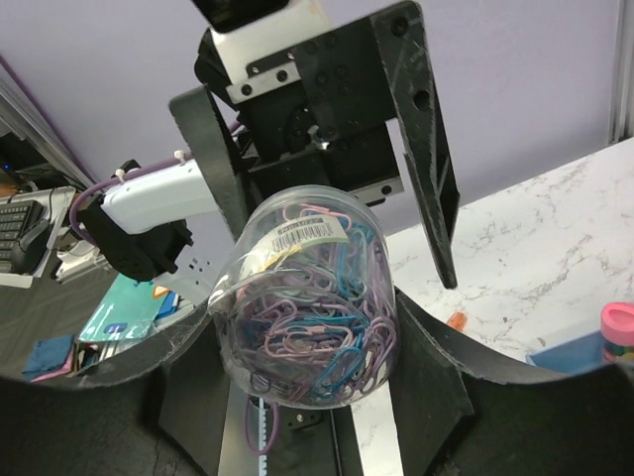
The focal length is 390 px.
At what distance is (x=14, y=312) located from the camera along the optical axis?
121.68 inches

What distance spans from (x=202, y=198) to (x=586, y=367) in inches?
21.31

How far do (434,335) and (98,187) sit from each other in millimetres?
438

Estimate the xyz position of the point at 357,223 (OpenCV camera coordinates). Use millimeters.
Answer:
(14, -5, 129)

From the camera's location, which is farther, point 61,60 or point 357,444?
point 61,60

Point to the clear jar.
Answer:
[307, 297]

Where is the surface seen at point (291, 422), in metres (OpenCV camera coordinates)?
(-0.039, 0.304, 0.638)

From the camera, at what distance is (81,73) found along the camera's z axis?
0.635 m

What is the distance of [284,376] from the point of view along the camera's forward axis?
0.352 feet

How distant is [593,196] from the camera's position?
71.0cm

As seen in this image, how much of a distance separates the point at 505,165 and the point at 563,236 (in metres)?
0.232

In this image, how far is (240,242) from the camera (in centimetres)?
13.4

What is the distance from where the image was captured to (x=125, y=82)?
65.0 cm

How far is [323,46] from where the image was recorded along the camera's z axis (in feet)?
0.600

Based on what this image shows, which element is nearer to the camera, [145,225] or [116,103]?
[145,225]

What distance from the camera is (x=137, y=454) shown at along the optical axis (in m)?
0.065

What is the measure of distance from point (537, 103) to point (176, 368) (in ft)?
2.888

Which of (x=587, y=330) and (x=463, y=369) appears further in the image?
(x=587, y=330)
